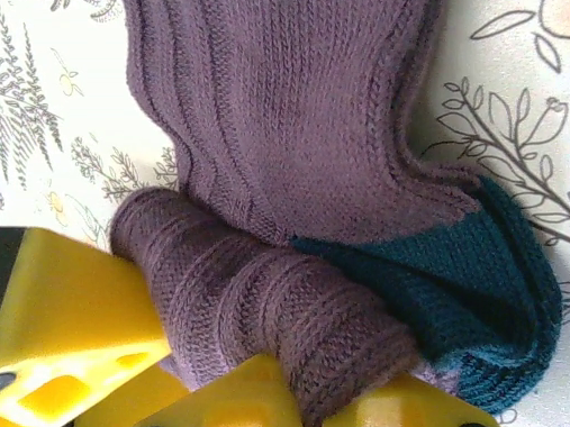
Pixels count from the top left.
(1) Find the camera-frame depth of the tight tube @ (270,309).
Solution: 8.3 centimetres.
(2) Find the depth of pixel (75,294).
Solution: 9.7 centimetres.
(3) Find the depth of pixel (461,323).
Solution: 7.2 centimetres.
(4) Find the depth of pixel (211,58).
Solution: 9.3 centimetres.
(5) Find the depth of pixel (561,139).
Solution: 6.5 centimetres.
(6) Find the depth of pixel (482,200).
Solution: 7.4 centimetres.
